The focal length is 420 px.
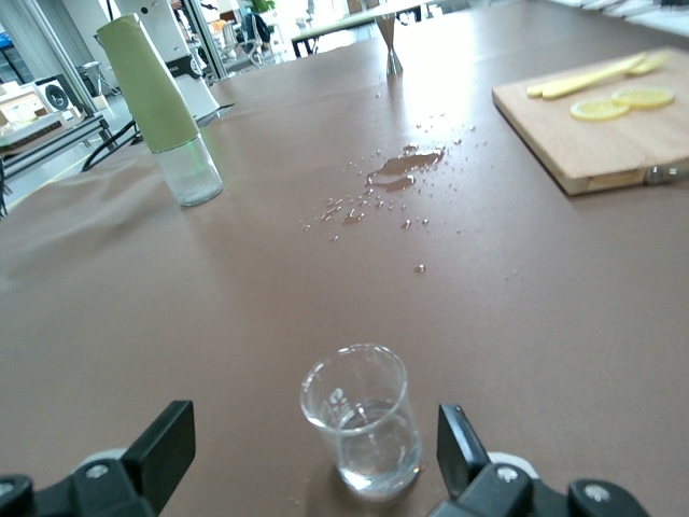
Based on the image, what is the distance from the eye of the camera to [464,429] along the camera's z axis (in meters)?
0.13

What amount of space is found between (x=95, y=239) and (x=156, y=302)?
0.25 metres

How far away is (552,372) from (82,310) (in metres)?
0.43

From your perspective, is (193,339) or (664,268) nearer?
(664,268)

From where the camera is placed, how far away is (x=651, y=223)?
31.4 centimetres

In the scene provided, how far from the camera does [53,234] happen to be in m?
0.64

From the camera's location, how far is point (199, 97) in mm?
1038

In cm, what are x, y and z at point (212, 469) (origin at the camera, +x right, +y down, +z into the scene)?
(-7.7, 12.0, 23.8)

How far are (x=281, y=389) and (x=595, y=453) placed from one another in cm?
17.9

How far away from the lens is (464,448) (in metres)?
0.12

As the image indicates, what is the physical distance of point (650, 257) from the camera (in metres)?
0.29

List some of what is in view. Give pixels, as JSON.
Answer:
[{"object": "glass", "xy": [361, 420]}]

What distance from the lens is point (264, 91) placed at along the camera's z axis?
3.957 ft

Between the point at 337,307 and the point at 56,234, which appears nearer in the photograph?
the point at 337,307

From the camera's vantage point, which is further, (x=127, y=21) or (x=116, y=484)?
(x=127, y=21)

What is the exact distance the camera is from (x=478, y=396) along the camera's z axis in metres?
0.23

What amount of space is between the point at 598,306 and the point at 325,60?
1.33m

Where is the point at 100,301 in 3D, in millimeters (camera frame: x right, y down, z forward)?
(-258, 42, 432)
